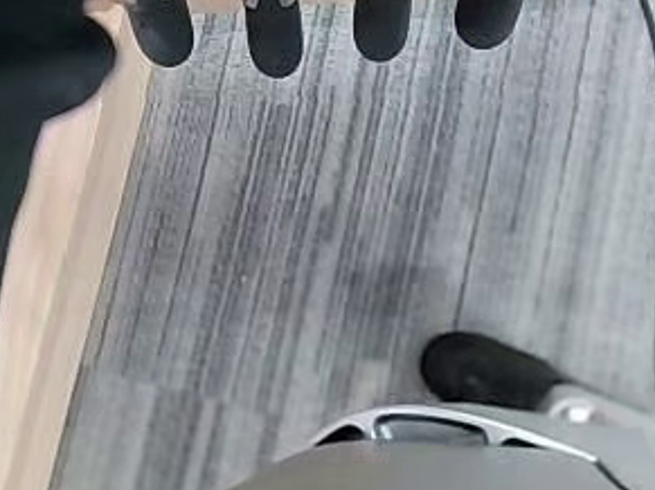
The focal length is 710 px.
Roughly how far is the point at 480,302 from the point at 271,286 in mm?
179

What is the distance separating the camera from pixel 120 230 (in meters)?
0.666

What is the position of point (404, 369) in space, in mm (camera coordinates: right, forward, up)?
(63, 610, -104)

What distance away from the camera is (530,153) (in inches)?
24.01

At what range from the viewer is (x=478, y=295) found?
1.988ft

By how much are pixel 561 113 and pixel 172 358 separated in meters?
0.400

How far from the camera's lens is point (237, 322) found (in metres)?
0.637

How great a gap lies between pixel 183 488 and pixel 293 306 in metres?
0.190

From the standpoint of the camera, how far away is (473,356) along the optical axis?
1.934 ft

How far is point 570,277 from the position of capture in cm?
59.6

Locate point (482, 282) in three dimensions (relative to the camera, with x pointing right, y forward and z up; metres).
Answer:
(0.127, 0.606, -0.030)

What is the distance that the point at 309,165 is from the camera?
0.641 meters

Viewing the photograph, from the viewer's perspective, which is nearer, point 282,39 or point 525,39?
point 282,39

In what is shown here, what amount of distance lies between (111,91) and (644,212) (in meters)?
0.457

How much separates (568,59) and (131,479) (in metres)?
0.530

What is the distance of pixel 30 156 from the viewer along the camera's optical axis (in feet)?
0.220

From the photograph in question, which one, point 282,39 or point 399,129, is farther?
point 399,129

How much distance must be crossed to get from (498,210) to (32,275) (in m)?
0.406

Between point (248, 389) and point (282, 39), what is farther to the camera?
point (248, 389)

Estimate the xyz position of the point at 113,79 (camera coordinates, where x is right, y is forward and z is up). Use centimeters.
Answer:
(-19.2, 61.3, 14.9)

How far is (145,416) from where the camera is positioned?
0.643 m
